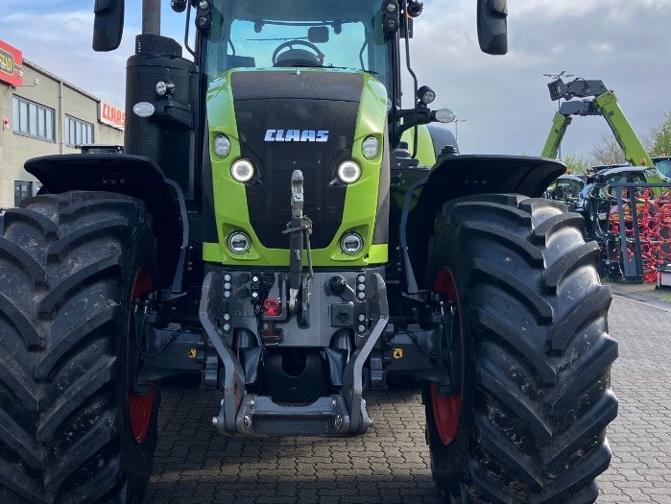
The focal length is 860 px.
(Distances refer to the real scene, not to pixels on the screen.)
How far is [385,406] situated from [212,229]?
3081mm

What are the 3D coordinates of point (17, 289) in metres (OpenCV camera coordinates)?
(-1.36, 0.16, 3.64)

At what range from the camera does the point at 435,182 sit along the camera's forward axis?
4.64m

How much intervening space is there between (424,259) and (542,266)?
4.48ft

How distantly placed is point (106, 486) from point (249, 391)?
76 cm

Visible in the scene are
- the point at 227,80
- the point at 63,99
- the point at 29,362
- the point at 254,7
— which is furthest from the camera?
the point at 63,99

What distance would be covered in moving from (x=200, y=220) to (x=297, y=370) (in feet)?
4.34

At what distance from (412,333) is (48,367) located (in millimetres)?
1735

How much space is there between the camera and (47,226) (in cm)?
372

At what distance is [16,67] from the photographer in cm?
3038

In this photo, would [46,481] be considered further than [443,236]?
No

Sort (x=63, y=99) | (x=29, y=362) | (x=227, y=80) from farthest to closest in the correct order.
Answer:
(x=63, y=99) → (x=227, y=80) → (x=29, y=362)

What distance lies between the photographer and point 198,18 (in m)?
4.99

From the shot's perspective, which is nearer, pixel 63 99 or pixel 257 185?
pixel 257 185

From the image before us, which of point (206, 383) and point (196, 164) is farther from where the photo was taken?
point (196, 164)

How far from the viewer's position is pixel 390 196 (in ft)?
15.8

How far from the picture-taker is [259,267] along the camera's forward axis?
13.4 feet

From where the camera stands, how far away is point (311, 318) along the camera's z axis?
402 cm

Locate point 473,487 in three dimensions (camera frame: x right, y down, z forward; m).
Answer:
(0.60, 1.02, 3.79)

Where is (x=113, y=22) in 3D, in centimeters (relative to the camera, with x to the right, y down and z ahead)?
(-134, -138, 510)

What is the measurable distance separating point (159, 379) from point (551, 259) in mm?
1937

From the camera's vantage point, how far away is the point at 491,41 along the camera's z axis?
206 inches

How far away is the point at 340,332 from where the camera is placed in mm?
4042
